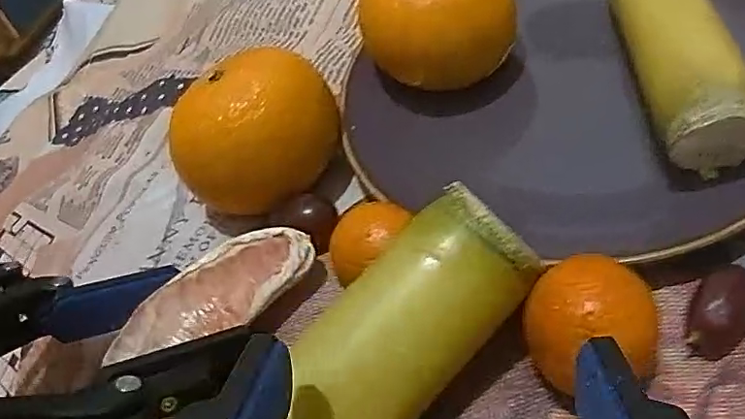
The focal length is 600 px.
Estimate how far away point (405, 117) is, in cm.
23.6
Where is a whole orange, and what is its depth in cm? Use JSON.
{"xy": [254, 133], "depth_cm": 19.6}
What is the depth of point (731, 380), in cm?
14.4
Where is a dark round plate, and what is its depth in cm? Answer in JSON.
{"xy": [551, 142], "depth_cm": 21.5}
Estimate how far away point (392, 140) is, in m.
0.226
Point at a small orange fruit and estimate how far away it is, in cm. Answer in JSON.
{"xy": [589, 295], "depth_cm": 13.9}
